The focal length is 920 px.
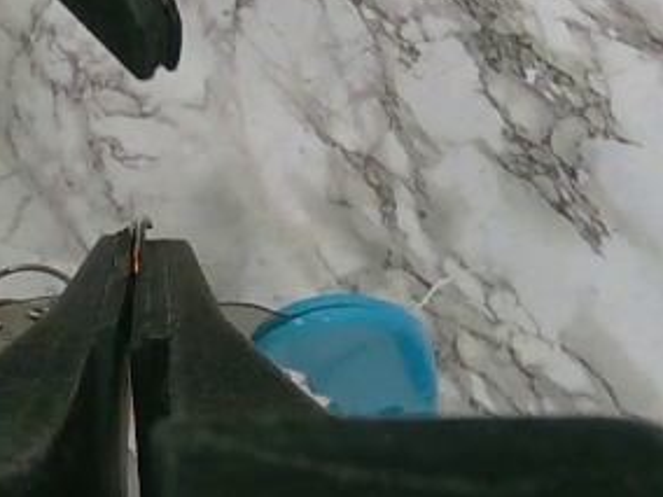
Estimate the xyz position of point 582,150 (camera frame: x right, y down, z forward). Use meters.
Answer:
(0.114, -0.046, 0.446)

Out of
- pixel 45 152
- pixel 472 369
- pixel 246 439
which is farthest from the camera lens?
pixel 45 152

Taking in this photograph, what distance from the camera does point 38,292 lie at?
1.367ft

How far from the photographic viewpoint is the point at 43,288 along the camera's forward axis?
1.370 ft

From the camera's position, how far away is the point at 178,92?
1.480 ft

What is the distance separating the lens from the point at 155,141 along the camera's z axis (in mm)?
442

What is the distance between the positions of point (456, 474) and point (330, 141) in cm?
41.4

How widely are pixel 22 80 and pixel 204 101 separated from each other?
0.096 m

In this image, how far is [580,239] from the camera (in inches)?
17.02

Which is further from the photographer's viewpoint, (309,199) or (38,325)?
(309,199)

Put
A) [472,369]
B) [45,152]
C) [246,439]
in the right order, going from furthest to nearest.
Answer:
1. [45,152]
2. [472,369]
3. [246,439]

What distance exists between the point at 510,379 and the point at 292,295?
9.8 cm

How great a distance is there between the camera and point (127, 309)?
111mm

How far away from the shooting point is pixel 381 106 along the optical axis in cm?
45.1

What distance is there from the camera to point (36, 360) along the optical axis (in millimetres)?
90

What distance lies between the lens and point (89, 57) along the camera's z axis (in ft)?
1.498

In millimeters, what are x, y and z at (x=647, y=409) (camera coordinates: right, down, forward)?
(127, 64, 410)

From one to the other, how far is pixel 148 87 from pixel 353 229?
12.6 cm

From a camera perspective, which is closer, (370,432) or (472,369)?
(370,432)

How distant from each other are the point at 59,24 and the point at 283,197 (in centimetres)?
15.4

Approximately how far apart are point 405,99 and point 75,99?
6.44 inches

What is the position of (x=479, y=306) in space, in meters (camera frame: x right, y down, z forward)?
(0.063, 0.024, 0.421)

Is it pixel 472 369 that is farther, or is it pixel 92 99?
pixel 92 99
